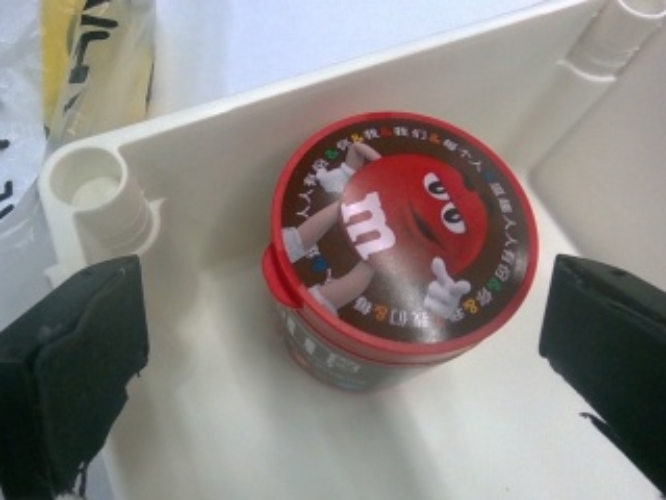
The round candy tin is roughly 0.07 m across.
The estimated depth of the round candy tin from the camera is 0.10 m.
